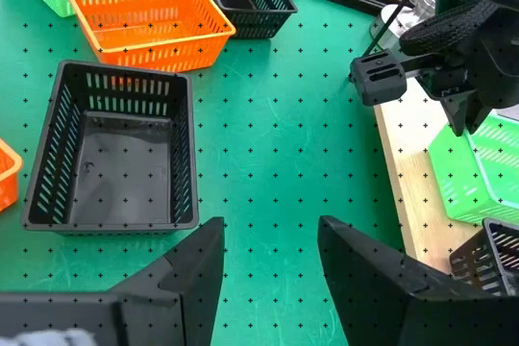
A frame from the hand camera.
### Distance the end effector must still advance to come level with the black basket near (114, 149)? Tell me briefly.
Approx. 183 millimeters.

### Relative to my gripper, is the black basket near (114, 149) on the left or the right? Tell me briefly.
left

